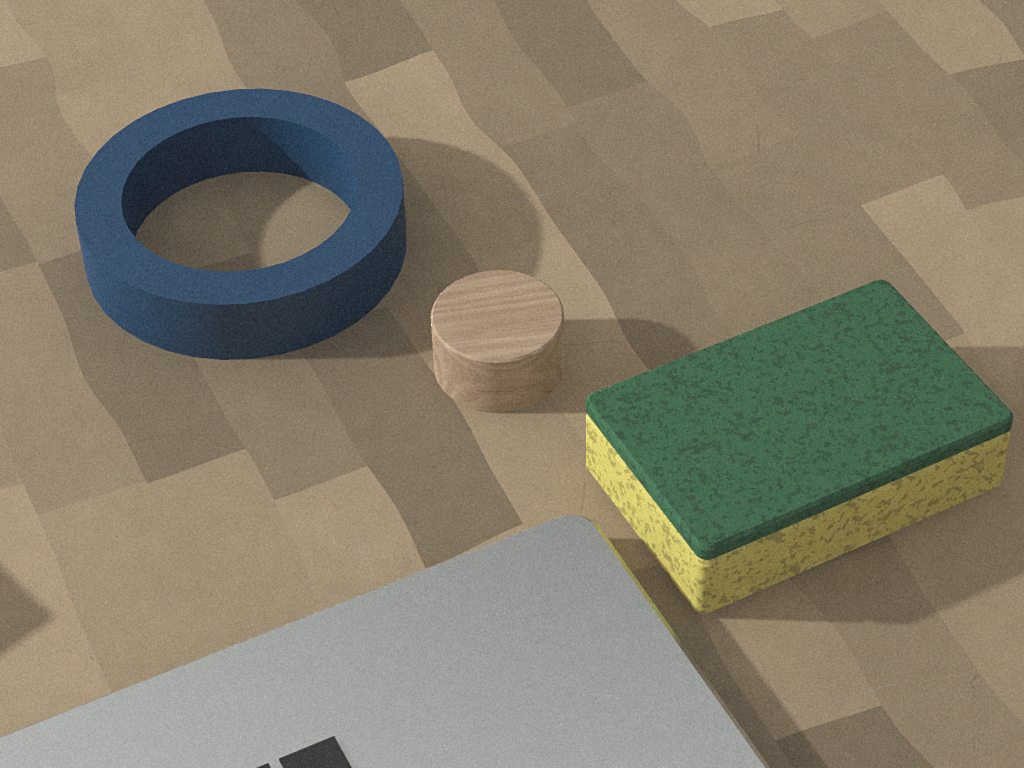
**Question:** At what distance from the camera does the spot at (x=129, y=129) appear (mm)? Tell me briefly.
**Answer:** Roughly 815 mm.

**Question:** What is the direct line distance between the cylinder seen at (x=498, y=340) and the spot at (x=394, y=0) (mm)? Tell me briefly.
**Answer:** Best guess: 208 mm.

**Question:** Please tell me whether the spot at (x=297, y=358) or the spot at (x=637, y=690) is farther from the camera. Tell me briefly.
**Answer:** The spot at (x=297, y=358), by depth.

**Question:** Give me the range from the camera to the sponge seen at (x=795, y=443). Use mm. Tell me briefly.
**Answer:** The sponge seen at (x=795, y=443) sits about 700 mm away.

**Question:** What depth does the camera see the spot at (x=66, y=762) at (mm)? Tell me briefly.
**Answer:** That's 649 mm.

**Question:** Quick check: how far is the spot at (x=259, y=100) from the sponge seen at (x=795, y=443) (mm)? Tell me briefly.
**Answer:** 236 mm

